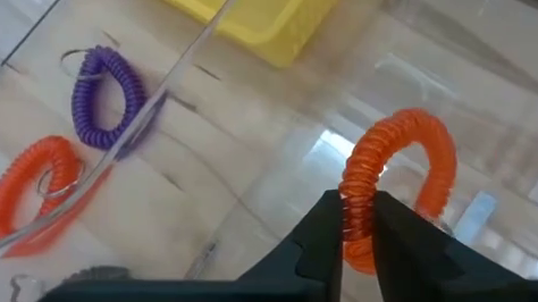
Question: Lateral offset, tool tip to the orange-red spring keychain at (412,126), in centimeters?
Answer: Roughly 1.9 cm to the right for the orange-red spring keychain at (412,126).

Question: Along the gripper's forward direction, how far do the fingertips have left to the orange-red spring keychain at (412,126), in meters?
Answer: About 0.018 m, forward only.

